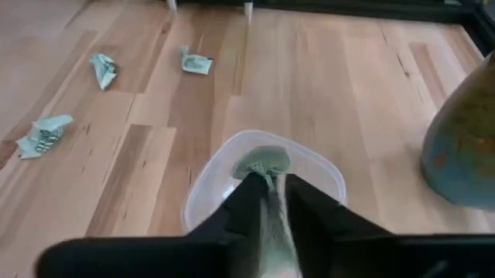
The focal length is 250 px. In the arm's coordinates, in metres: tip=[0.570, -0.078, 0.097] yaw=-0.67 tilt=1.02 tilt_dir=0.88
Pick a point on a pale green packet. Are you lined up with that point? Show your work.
Pale green packet: pixel (39, 142)
Going straight down, the gripper lands at: (261, 243)
Gap right in the image ≈ -0.194 m
Gap up in the image ≈ 0.079 m
Image right, in the arm's axes = (cos(yaw), sin(yaw)) = (cos(-0.67), sin(-0.67)) = (0.784, -0.621)
Image up, in the arm's axes = (-sin(yaw), cos(yaw)) = (0.621, 0.784)
Move = gap right * image right + gap up * image up = -0.194 * (0.784, -0.621) + 0.079 * (0.621, 0.784) = (-0.103, 0.182) m
New position = tip + move = (0.570, -0.078) + (-0.103, 0.182) = (0.467, 0.104) m
Distance to move = sqrt((-0.103)^2 + 0.182^2) = 0.209 m
Lined up (within 0.02 m)? 0.209 >= 0.02, so no
